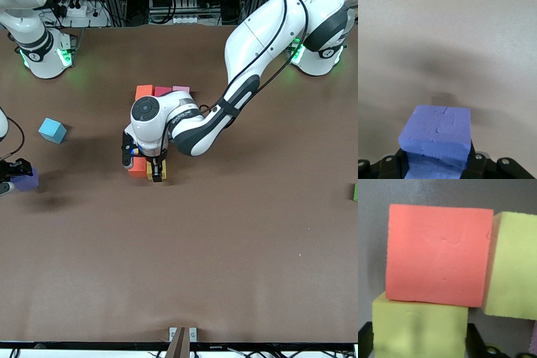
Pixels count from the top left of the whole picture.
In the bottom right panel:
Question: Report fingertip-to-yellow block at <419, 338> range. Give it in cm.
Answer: 5.1 cm.

